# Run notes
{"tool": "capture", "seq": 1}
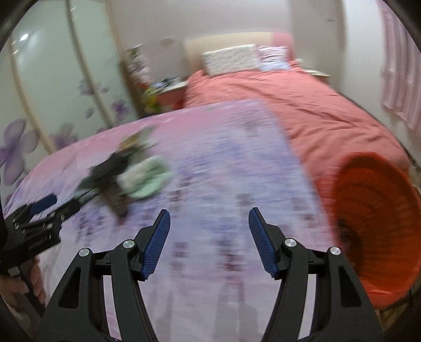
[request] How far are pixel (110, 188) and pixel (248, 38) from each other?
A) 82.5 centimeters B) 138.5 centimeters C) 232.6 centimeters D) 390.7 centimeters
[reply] C)
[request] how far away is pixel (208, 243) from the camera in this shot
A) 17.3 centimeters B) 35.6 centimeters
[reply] A)
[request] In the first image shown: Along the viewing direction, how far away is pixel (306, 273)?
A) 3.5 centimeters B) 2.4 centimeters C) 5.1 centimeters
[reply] C)
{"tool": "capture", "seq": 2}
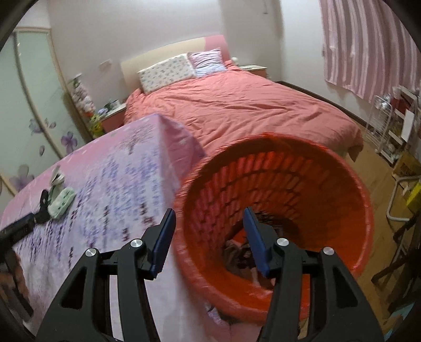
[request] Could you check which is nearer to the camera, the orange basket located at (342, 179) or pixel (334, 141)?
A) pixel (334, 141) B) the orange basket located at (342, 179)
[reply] B)
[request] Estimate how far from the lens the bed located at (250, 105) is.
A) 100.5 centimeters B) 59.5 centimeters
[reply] A)
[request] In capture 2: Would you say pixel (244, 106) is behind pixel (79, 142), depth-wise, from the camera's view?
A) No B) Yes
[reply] A)
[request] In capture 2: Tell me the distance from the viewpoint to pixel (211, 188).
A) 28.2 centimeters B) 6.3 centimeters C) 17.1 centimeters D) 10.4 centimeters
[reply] A)
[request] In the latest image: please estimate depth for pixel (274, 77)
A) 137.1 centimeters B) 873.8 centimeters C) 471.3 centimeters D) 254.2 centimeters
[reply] D)
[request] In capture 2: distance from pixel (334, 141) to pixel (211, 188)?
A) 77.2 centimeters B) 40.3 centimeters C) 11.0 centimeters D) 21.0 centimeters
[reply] A)
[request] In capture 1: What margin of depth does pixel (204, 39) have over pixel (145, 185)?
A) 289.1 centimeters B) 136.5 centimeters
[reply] B)
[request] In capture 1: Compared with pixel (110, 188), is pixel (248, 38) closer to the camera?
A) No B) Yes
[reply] A)
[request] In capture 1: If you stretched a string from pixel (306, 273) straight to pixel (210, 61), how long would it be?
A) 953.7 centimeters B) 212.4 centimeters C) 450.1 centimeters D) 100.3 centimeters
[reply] B)
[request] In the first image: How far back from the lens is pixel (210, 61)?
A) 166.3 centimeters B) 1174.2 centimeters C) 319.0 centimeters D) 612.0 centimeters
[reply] A)
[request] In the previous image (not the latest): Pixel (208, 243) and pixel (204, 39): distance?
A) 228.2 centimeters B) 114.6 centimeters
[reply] A)
